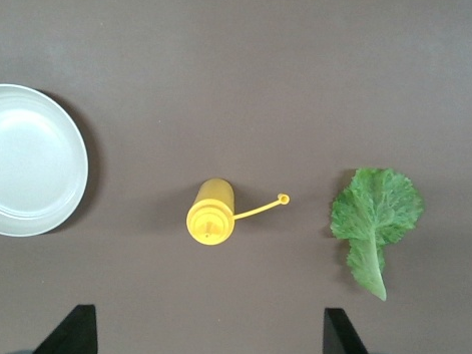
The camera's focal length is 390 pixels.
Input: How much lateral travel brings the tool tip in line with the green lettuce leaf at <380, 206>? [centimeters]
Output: 19.8 centimeters right
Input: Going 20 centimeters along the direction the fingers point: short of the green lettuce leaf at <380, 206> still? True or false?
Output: True
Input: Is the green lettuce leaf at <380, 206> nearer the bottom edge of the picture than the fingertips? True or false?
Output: False
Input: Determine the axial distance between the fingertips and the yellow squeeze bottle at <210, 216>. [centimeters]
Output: 21.3 centimeters
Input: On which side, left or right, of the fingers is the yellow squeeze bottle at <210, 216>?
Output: Left
